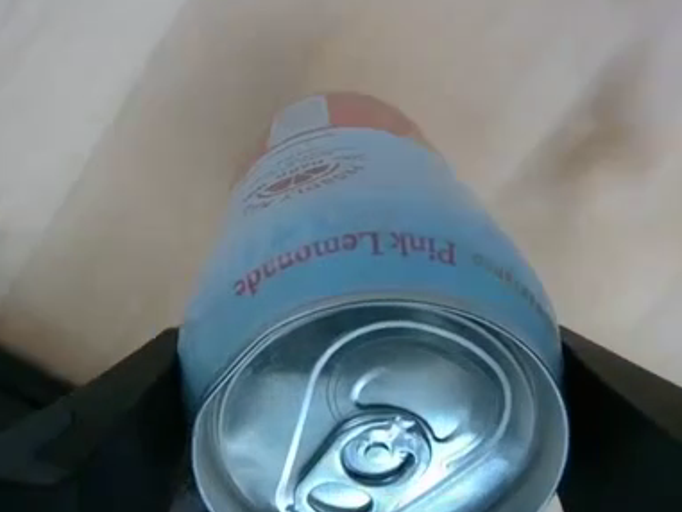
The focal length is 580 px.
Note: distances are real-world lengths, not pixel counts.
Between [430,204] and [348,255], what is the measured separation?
1.9cm

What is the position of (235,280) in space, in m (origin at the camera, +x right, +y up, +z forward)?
(-0.016, -0.004, 0.086)

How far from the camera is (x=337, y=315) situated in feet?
0.257

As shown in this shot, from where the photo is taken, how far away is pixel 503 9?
0.217 meters

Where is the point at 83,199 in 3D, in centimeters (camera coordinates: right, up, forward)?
(-10.0, 2.2, 21.6)

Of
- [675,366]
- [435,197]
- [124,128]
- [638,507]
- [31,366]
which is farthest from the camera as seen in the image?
[675,366]

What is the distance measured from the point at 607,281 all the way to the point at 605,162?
0.055m

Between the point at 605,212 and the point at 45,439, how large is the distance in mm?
243

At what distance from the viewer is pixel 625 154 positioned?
24.6 centimetres

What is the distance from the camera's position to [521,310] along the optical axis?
8.3cm

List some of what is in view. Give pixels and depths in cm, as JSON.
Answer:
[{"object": "canned beverage", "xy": [373, 369], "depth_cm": 8.3}]

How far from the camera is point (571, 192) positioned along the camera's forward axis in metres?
0.248

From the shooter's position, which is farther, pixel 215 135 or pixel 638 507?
pixel 215 135

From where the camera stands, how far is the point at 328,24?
20.8cm

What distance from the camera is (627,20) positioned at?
226mm

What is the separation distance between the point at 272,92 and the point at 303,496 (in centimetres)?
15.9

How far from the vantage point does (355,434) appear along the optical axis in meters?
0.085

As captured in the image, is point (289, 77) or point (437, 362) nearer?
point (437, 362)
